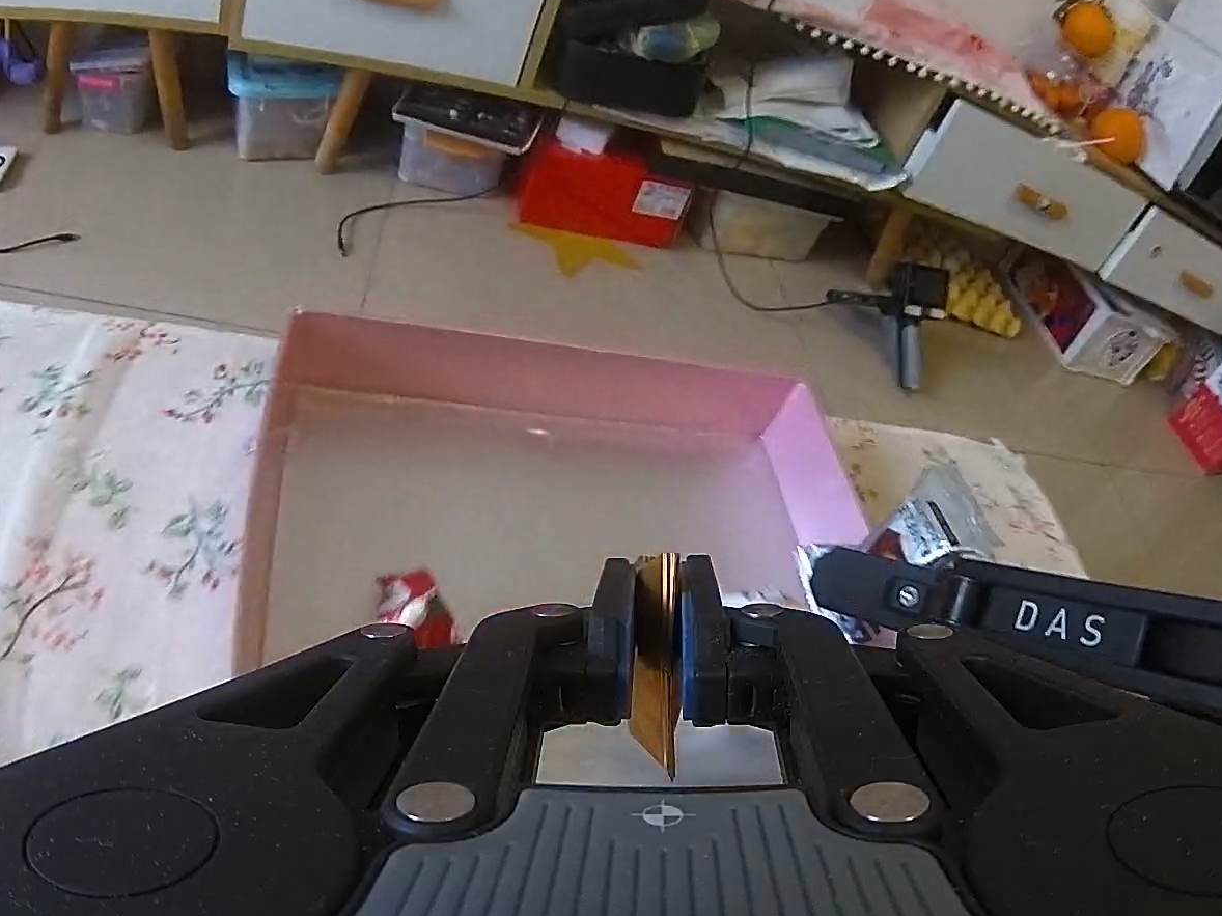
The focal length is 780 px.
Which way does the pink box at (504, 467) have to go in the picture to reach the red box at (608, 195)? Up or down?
up
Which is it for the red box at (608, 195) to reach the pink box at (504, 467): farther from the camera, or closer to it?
closer
